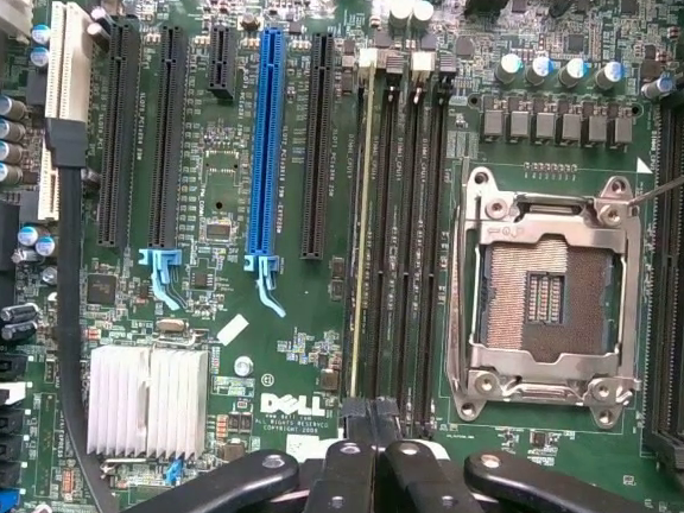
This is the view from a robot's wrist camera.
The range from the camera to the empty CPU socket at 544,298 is 0.188 metres.
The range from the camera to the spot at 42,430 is 0.195 metres.
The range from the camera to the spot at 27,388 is 0.195 metres.
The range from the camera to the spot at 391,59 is 0.174 metres.
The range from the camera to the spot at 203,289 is 0.193 metres.
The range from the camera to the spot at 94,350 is 0.185 metres.
